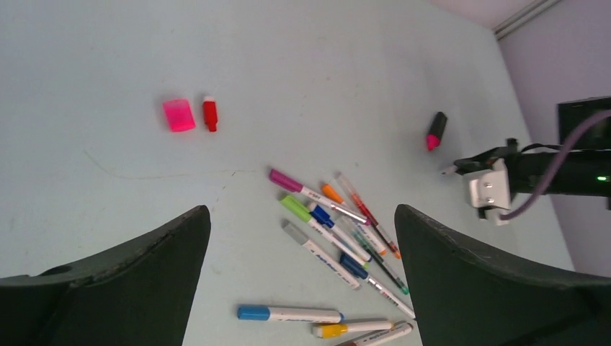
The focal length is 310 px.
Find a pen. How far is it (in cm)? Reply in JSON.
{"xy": [279, 178], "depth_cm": 35.8}
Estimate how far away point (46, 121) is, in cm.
27.2
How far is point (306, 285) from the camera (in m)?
0.351
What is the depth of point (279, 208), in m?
0.360
